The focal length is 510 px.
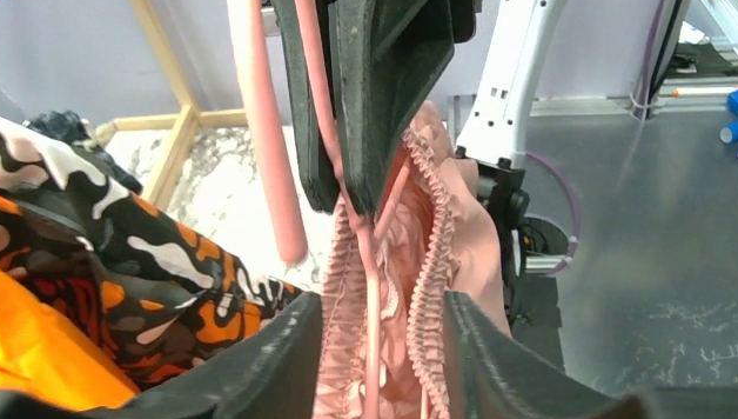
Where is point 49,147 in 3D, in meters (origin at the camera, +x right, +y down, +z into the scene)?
(-0.138, -0.026, 0.233)

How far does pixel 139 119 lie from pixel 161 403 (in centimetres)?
89.6

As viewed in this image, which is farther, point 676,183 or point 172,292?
point 676,183

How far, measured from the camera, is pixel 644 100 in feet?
2.416

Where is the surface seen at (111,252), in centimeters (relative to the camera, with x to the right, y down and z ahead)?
(-13.1, 2.2, 26.8)

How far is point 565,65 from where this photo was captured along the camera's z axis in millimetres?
760

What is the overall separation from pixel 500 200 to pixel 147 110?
0.663 meters

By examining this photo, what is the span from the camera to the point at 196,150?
827 mm

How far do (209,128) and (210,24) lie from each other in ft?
0.540

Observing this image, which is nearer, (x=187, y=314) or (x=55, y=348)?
(x=55, y=348)

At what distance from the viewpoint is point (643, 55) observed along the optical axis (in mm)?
724

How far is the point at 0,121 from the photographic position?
8.91 inches

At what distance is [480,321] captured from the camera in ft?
0.368

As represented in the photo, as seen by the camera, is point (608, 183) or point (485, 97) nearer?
point (485, 97)

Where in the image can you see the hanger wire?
(374, 340)

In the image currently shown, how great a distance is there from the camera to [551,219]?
635 millimetres

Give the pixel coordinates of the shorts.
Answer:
[425, 257]

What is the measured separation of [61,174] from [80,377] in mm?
95

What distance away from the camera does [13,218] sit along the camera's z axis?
0.883 feet
